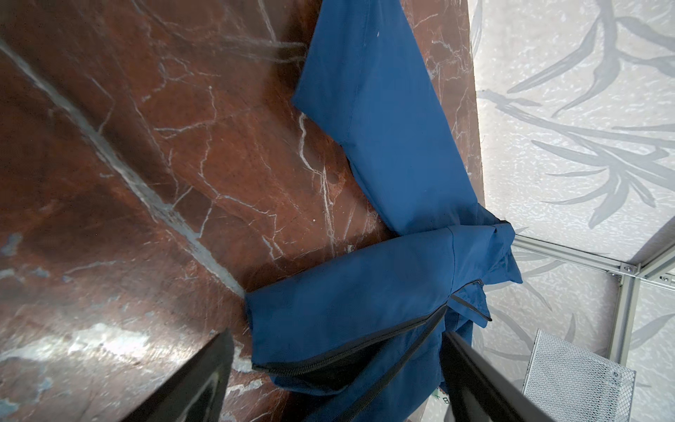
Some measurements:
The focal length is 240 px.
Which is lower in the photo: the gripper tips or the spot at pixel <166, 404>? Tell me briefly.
The spot at pixel <166, 404> is lower in the photo.
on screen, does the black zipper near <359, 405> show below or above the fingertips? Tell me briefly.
The black zipper near <359, 405> appears below the fingertips in the photo.
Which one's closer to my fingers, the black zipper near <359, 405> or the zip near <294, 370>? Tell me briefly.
It's the zip that's closer.
